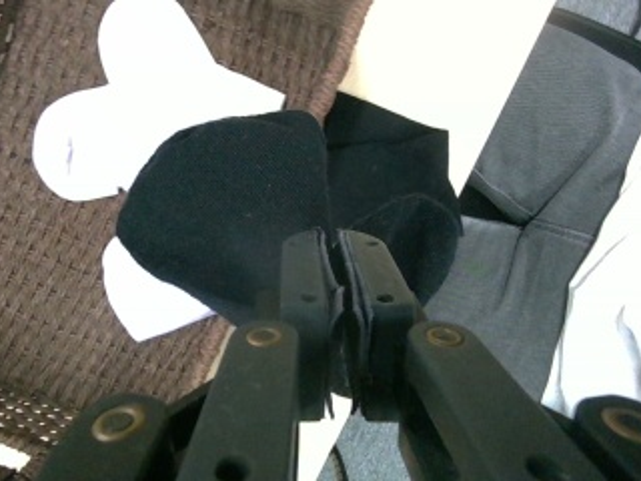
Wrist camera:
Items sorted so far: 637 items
Q: What's the z-distance of the white socks at (155,111) from the camera?
A: 0.327 metres
Q: between the point at (477,67) and the point at (567,243) which is further from camera
A: the point at (567,243)
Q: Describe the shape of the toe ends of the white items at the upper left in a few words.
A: Rounded, like blunt lobes
Q: How far away does the wicker weave at (15,291) sit from the point where this was shot?
A: 0.345 metres
Q: Tell me how far it is between the wicker weave at (15,291) and the point at (477,67).
A: 0.425 metres
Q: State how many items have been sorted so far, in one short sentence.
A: So far, 637 items have been sorted.
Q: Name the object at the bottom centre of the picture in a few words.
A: A dark two-fingered gripper
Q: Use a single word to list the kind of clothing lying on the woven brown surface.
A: Socks
